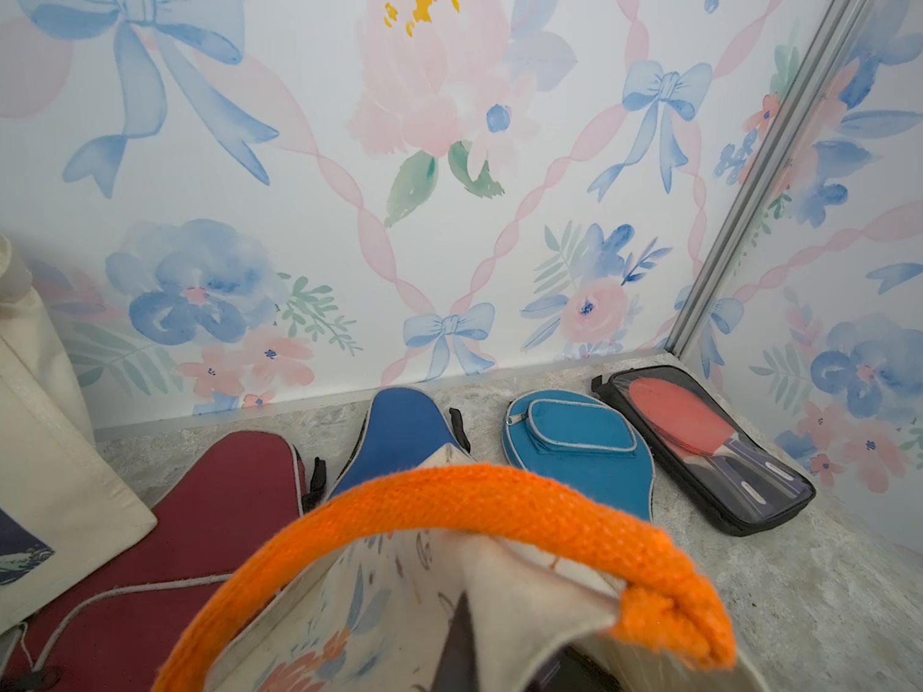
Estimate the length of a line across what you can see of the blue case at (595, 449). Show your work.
Physical size: about 19.5 cm
Opposite edges: (507, 411), (653, 474)
Size in the image = sqrt((653 - 507)^2 + (474 - 411)^2) = 159 px
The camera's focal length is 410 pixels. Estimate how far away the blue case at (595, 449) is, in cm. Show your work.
Depth = focal length * physical size / size in the image = 410 * 19.5 / 159 = 50.3 cm
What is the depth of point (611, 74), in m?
0.492
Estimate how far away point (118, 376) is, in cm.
44.8
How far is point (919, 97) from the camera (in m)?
0.511
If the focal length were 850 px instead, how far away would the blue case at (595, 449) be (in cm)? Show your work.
Depth = focal length * physical size / size in the image = 850 * 19.5 / 159 = 104.2 cm
